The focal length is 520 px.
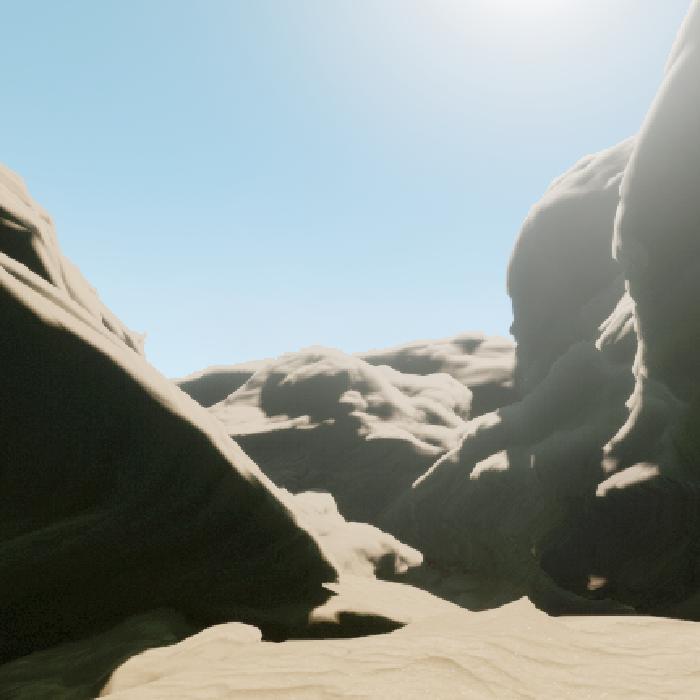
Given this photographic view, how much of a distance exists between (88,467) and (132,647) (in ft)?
10.7

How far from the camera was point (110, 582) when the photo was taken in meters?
11.7

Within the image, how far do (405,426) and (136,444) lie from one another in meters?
59.4

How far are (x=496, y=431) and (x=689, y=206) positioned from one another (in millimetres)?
37112

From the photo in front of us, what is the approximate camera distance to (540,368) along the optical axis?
234 ft

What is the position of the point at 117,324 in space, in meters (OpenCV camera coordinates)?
(-6.11, -0.53, 14.77)

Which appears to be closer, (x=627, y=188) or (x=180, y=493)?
(x=180, y=493)

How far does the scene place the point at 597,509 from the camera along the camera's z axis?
3414cm

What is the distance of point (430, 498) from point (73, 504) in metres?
51.9

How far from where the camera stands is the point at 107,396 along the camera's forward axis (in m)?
9.72

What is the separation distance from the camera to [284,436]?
2224 inches

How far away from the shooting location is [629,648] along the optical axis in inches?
137

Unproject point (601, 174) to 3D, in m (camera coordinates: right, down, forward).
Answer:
(35.16, -23.87, 72.15)

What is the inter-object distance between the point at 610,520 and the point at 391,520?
3185cm

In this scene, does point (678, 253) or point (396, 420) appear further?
point (396, 420)

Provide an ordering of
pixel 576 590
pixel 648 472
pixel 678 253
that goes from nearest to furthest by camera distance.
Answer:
1. pixel 678 253
2. pixel 648 472
3. pixel 576 590

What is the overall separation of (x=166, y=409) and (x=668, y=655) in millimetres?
8996

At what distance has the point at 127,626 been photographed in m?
10.6

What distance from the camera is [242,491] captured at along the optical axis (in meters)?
11.3

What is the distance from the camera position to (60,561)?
11.0 metres

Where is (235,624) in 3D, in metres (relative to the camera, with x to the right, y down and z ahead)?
(-1.82, 4.46, 8.09)

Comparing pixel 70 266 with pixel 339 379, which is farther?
pixel 339 379

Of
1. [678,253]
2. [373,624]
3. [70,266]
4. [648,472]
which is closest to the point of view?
[373,624]
